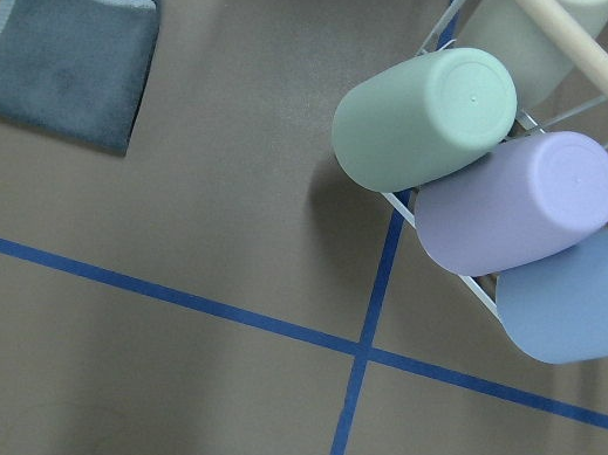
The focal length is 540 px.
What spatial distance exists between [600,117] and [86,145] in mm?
416

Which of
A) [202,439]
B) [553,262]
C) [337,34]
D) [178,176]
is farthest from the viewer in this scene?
[337,34]

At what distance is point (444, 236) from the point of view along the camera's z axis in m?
0.339

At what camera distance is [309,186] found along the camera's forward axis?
1.394 feet

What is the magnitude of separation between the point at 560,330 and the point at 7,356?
0.368 metres

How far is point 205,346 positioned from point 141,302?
58 millimetres

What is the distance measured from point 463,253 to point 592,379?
18.5 cm

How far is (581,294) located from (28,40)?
416 mm

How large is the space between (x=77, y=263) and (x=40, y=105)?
12.2 centimetres

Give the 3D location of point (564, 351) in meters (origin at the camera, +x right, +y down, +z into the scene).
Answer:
(0.156, 0.075, 0.330)

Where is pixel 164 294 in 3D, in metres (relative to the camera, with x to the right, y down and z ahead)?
(-0.104, 0.050, 0.399)

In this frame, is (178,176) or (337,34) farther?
(337,34)

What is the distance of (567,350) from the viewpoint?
32.7cm

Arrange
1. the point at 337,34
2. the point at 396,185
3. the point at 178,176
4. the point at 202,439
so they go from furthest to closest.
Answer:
the point at 337,34
the point at 178,176
the point at 202,439
the point at 396,185

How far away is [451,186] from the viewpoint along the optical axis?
328mm

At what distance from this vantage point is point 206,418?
388 millimetres

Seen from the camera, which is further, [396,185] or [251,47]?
[251,47]

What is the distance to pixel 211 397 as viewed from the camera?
39.1cm

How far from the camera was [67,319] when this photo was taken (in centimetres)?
38.8

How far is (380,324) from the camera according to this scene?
41.3cm

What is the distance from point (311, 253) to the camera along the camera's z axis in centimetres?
41.6

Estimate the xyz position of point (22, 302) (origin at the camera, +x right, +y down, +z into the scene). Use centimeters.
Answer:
(-20.5, 5.5, 38.7)

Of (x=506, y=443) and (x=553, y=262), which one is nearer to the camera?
(x=553, y=262)
